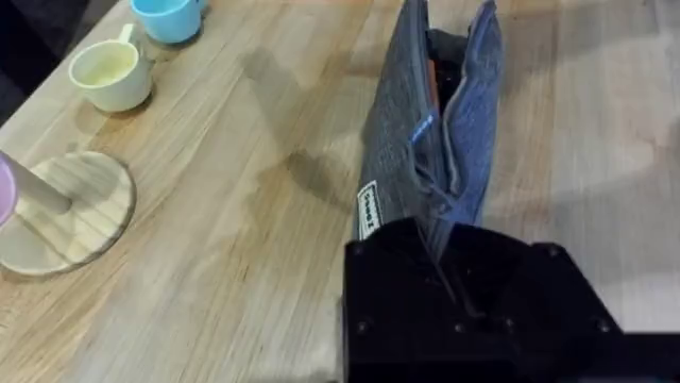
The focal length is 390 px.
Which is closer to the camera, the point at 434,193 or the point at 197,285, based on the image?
the point at 434,193

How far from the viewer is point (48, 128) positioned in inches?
13.15

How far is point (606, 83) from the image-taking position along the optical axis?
13.29 inches

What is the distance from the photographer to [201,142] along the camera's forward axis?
1.053 feet

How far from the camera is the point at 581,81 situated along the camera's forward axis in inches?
13.38

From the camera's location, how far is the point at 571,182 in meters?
0.289

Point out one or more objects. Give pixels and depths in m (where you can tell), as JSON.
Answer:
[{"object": "orange pen", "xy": [432, 80]}, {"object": "fabric", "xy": [444, 230], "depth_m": 0.173}, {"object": "cream cup", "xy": [106, 78]}]

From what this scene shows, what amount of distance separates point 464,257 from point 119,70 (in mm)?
329

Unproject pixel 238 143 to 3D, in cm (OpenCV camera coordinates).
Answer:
(-8.1, -4.3, 31.9)

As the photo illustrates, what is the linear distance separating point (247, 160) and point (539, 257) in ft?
0.736

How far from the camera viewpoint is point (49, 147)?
0.324 meters

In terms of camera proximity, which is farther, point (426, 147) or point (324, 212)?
point (324, 212)

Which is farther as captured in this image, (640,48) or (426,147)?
(640,48)

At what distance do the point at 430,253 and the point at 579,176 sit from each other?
20.1 cm

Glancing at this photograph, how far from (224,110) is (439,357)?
291 millimetres

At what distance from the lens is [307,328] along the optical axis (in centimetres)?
24.4

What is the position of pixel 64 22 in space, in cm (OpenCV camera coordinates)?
(-106.1, -67.1, 150.4)

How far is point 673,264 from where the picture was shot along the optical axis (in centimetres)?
25.6
